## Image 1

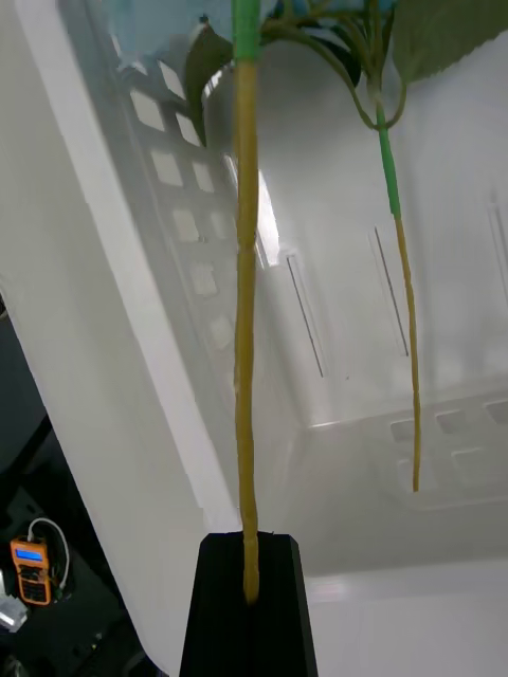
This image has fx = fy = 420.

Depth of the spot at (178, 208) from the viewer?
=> 18.3 centimeters.
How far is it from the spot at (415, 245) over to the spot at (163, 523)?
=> 26.6 centimeters.
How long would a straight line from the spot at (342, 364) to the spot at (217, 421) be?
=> 10.7 centimeters.
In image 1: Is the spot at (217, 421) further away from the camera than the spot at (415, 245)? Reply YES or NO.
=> NO.
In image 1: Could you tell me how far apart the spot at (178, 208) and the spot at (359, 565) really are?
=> 16.4 centimeters.
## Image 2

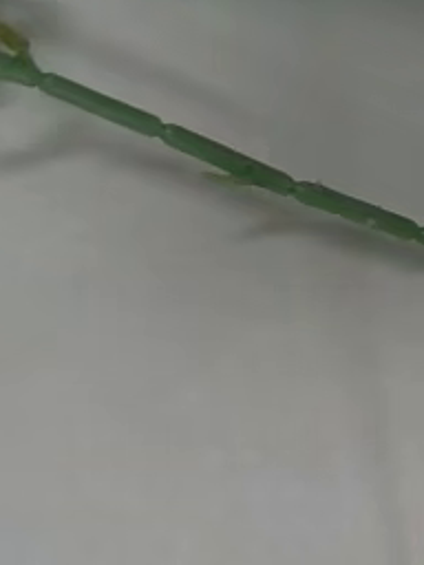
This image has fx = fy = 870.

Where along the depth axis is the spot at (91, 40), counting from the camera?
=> 22.8 centimeters.
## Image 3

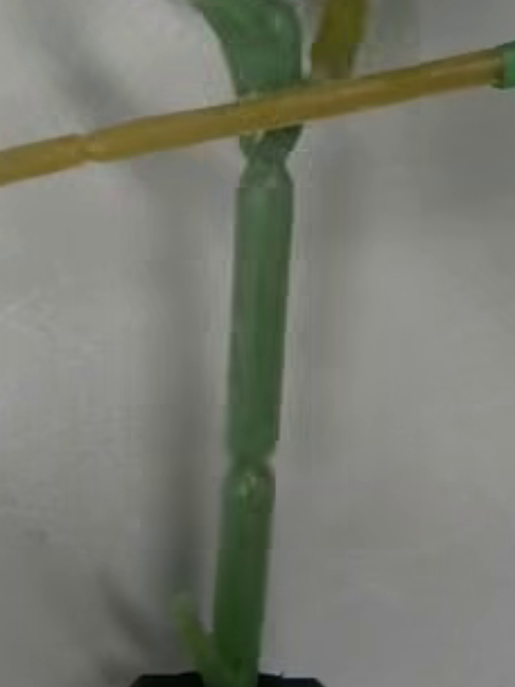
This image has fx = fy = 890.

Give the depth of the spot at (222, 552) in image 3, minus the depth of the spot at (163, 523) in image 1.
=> -21.0 centimeters.
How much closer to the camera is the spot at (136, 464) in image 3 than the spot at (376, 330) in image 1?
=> 13.4 centimeters.
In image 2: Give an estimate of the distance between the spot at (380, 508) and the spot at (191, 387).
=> 6.0 centimeters.
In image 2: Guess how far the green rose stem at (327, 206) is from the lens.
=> 22.5 centimeters.
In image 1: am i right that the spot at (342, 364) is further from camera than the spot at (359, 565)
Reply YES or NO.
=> YES.
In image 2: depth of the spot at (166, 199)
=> 22.8 centimeters.
